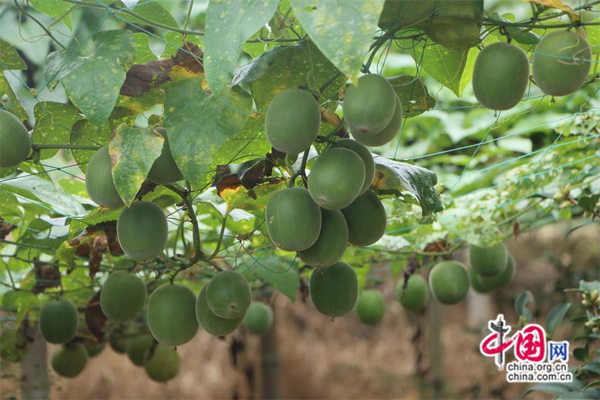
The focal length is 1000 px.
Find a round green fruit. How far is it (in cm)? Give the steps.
Pixel: (501, 76)
Opposite edges: (494, 109), (507, 43)
Span in pixels = √((507 - 494)² + (109 - 43)²) = 67 px
Actual span ≈ 6.2 cm
Depth = focal length · actual span / span in pixels = 1000 · 6.2 / 67 = 92.5 cm
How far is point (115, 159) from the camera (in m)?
0.907
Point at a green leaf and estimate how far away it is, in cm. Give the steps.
Pixel: (201, 124)
Opposite edges: (185, 176), (201, 76)
Span in pixels = √((201 - 185)² + (176 - 76)²) = 101 px
Actual span ≈ 9.5 cm
Depth = focal length · actual span / span in pixels = 1000 · 9.5 / 101 = 94.1 cm
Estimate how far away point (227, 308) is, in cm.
101.4
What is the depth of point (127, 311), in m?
1.197
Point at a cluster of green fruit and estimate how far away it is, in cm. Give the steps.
Pixel: (514, 69)
Opposite edges: (473, 84), (590, 53)
Span in pixels = √((590 - 473)² + (84 - 53)²) = 121 px
Actual span ≈ 11.2 cm
Depth = focal length · actual span / span in pixels = 1000 · 11.2 / 121 = 92.6 cm
